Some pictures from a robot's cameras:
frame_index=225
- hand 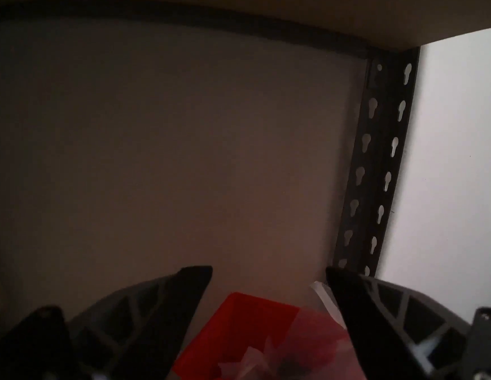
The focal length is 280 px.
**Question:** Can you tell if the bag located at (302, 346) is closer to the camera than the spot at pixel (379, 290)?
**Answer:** No

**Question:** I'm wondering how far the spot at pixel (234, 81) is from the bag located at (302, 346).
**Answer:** About 9.4 in

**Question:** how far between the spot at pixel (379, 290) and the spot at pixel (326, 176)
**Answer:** About 9.0 in

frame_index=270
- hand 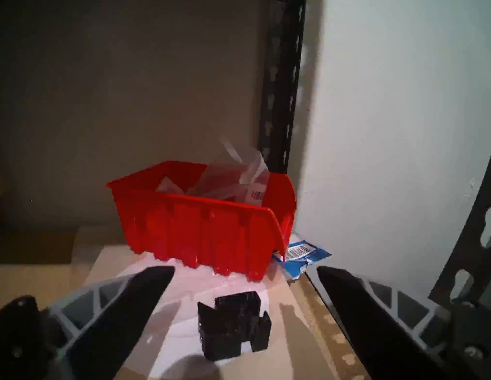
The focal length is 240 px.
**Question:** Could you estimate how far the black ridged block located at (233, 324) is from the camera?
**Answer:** About 5.2 in

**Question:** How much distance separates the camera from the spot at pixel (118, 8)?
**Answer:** About 10.1 in

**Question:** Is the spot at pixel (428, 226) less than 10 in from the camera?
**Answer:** No

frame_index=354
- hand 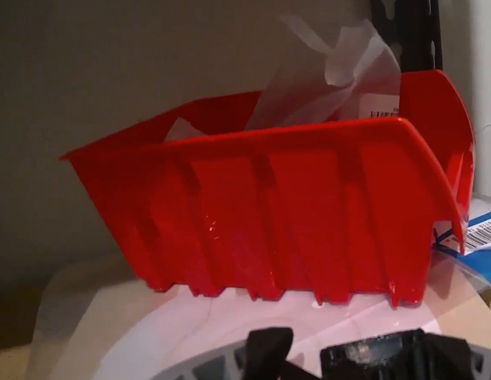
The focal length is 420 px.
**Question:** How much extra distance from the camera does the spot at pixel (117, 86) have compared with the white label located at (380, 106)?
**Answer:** About 6.1 in

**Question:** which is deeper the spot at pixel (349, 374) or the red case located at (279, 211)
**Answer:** The red case located at (279, 211)

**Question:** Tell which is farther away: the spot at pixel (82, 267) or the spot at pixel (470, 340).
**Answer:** The spot at pixel (82, 267)

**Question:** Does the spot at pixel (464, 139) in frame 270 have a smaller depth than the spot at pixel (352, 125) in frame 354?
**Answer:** No

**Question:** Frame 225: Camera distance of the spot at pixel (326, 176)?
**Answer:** About 12.0 in

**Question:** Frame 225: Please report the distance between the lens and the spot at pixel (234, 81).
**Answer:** About 10.3 in

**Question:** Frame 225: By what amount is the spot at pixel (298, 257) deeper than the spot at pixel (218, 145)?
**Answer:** About 1.9 in

